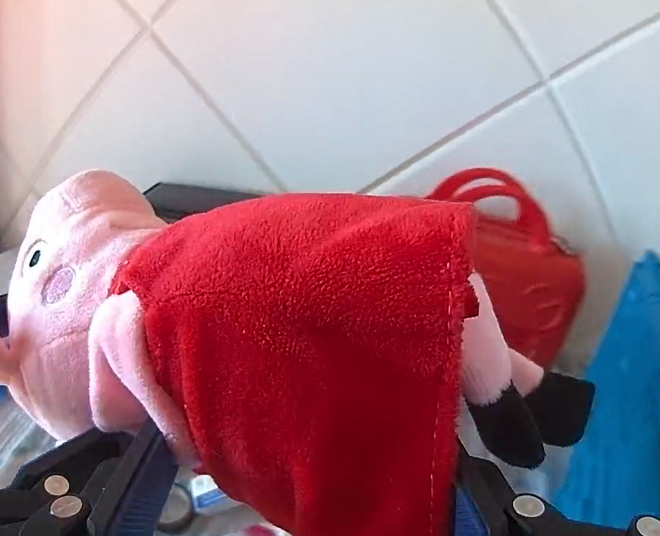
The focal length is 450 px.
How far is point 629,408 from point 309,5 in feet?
2.02

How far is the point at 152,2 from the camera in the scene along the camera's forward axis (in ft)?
1.90

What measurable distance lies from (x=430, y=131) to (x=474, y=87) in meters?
0.09

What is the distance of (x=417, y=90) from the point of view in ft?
1.95

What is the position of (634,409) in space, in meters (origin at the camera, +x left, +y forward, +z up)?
(-0.245, 0.283, -0.106)

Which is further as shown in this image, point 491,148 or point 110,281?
point 491,148

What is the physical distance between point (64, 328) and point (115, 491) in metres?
0.07

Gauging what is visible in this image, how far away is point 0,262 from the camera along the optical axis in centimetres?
73.3

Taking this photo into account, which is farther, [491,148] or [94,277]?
[491,148]

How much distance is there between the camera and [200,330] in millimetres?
97

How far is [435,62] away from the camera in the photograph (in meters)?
0.57

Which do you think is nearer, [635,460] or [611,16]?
[635,460]

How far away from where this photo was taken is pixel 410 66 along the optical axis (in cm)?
58.2

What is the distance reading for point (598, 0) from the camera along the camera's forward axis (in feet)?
1.55

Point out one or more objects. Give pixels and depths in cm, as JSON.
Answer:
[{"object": "red toy case", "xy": [532, 296], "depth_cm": 52.1}]

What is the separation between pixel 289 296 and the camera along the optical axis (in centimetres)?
9.2

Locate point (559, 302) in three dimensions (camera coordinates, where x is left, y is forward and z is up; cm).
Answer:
(-29.4, 51.8, -4.0)

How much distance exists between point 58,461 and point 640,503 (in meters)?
0.31
